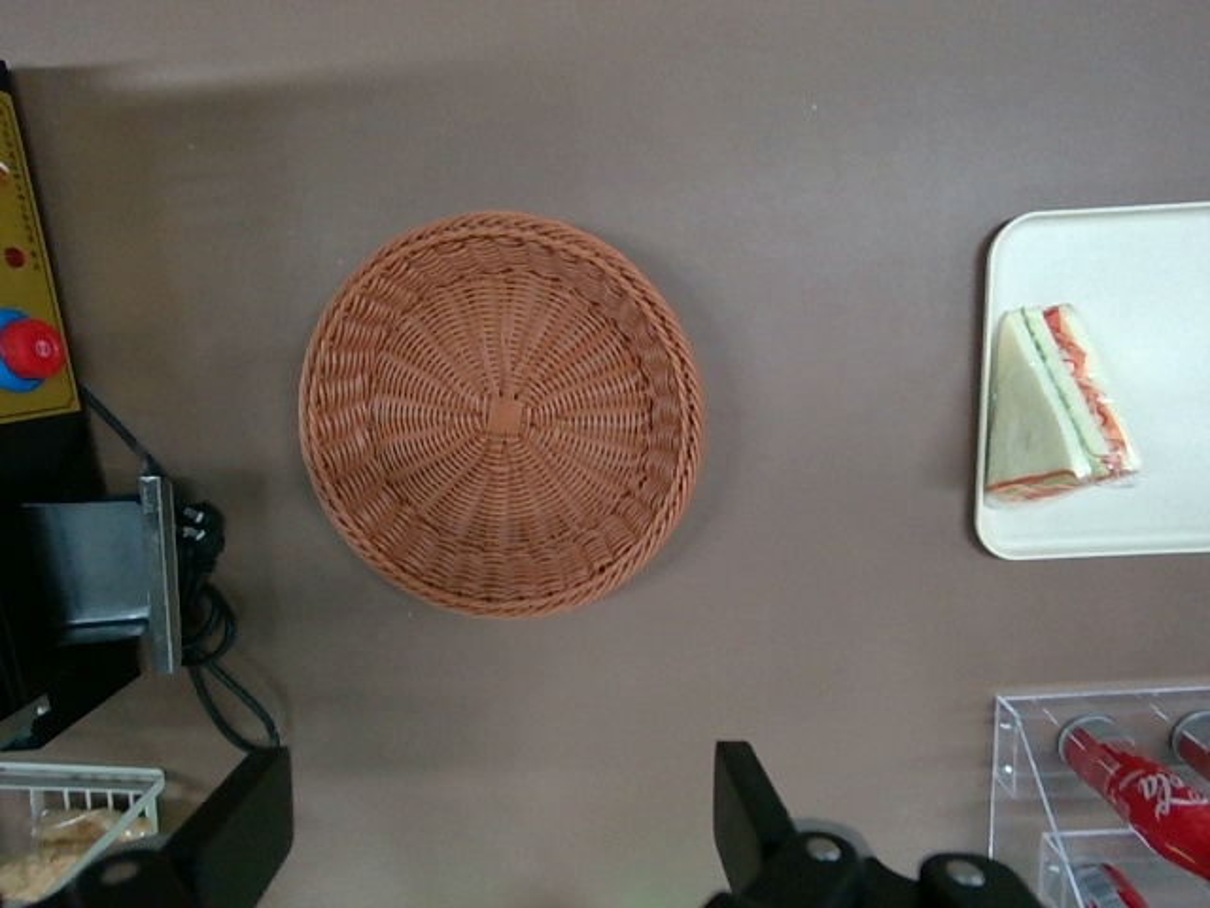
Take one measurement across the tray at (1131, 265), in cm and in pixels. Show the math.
Real span ≈ 26.5 cm
Edges: (1092, 210), (1092, 555)
Apparent span = 555 − 210 = 345 px
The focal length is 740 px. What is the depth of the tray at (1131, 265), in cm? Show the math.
Distance = focal length × real span / apparent span = 740 × 26.5 / 345 = 56.8 cm
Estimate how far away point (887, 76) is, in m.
0.525
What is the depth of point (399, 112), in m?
0.541
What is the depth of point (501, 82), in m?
0.534
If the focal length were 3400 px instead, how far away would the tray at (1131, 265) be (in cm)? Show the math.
Distance = focal length × real span / apparent span = 3400 × 26.5 / 345 = 261.2 cm
